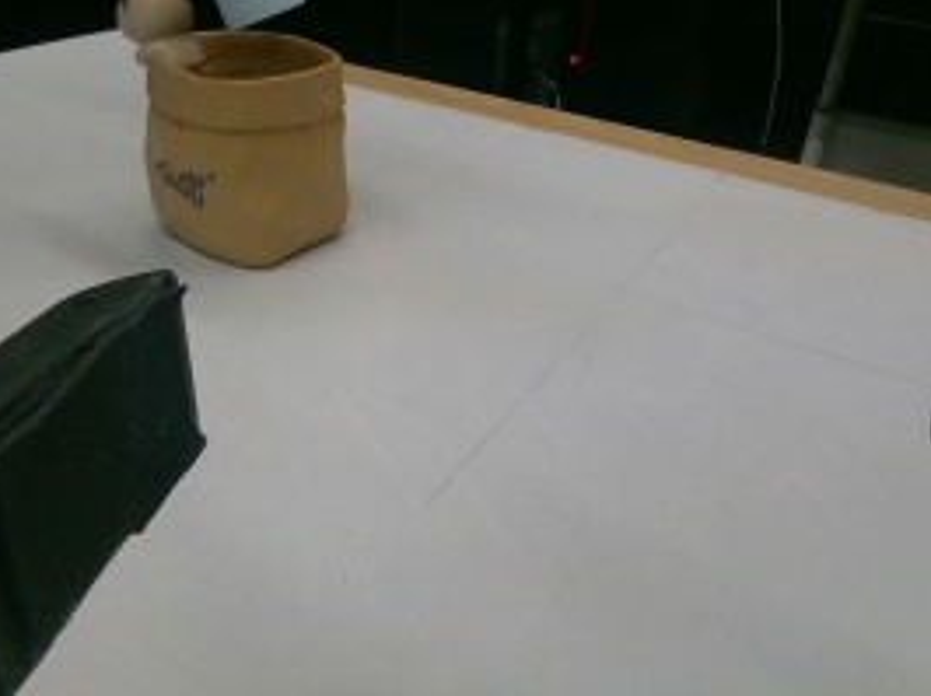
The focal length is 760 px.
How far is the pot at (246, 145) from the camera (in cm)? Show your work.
Real span ~ 7.6 cm
Edges: (148, 150), (344, 150)
Apparent span = 344 - 148 = 196 px
Distance = focal length * real span / apparent span = 760 * 7.6 / 196 = 29.5 cm
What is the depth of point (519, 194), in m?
0.381
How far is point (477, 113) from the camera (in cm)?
53.6
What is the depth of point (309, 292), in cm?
29.0
